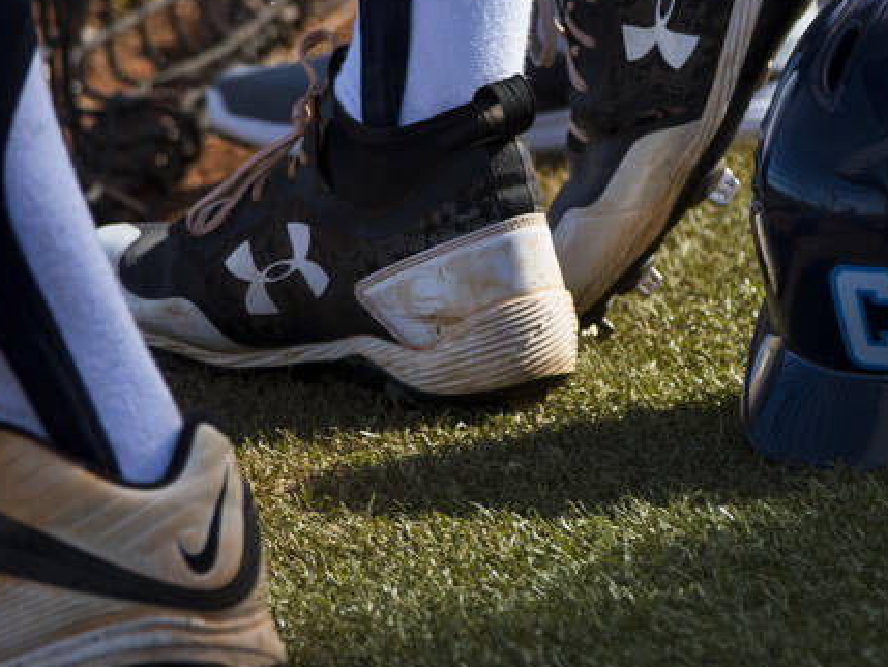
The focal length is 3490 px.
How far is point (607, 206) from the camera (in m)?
1.776
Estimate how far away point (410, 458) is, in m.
1.662
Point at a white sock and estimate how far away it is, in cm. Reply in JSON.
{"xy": [65, 295], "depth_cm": 136.7}
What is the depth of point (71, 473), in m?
1.379
